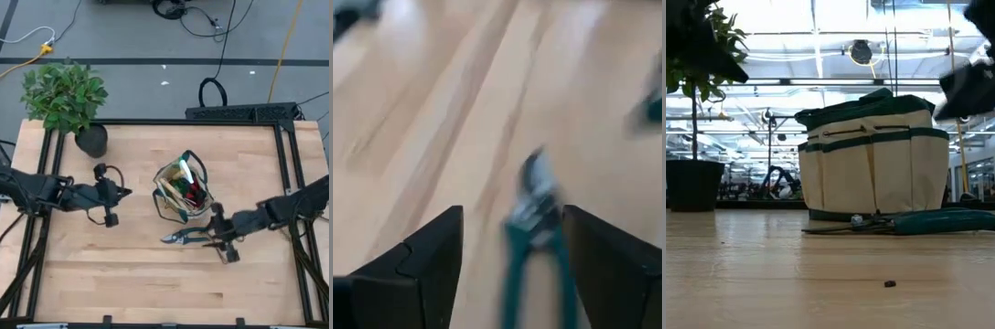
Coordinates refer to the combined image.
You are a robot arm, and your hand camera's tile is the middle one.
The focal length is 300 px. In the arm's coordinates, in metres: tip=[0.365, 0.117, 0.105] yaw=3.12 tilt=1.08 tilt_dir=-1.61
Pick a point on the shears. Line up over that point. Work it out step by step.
Shears: pixel (540, 228)
Where the gripper would land: (495, 304)
Offset right in the picture ≈ 0.033 m
Offset up in the picture ≈ 0.050 m
Picture right, in the arm's axes = (cos(yaw), sin(yaw)) = (cos(3.12), sin(3.12)) = (-1.000, 0.022)
Picture up, in the arm's axes = (-sin(yaw), cos(yaw)) = (-0.022, -1.000)
Move = offset right × picture right + offset up × picture up = 0.033 × (-1.000, 0.022) + 0.050 × (-0.022, -1.000) = (-0.034, -0.049) m
Goal = tip + move = (0.365, 0.117) + (-0.034, -0.049) = (0.331, 0.068) m
Distance to move = √((-0.034)² + (-0.049)²) = 0.060 m
Already lined up (within 0.02 m)? 0.060 ≥ 0.02, so no
